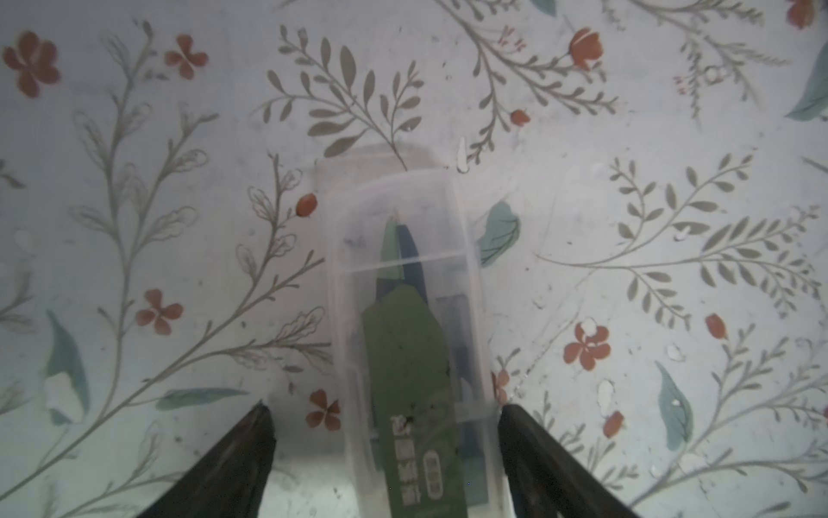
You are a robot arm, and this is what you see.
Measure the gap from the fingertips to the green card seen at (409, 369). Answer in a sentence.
I'd put it at 2.6 cm.
